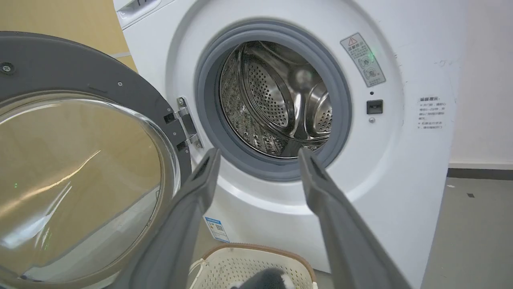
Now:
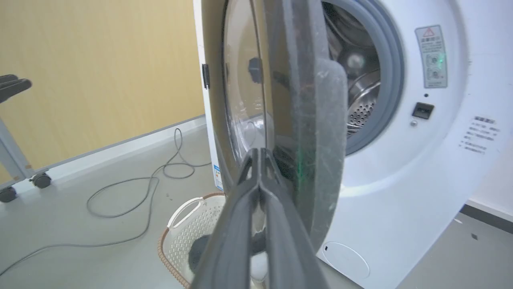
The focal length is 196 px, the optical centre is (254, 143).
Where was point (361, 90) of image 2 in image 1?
[318, 99]
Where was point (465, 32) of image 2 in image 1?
[382, 31]
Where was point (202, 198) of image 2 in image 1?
[203, 259]
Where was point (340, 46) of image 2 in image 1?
[286, 68]
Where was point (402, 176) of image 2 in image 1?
[382, 169]
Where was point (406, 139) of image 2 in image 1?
[371, 135]
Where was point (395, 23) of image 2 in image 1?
[320, 41]
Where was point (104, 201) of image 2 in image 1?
out of view
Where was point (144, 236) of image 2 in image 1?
out of view
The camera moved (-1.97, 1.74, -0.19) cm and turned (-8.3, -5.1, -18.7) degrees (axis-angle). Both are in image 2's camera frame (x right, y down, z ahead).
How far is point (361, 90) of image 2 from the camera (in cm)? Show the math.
In image 1: (318, 99)
Lens distortion: small
Without the rotation = (318, 99) rotated by (8.3, 5.1, 18.7) degrees = (357, 94)
Disparity in x = 357 − 361 = -4 px, too small to triangulate
Depth by eye ≈ 65.5 cm
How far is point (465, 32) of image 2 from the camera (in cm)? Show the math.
In image 1: (382, 31)
Lens distortion: too large to triangulate
Depth by eye ≈ 21.5 cm
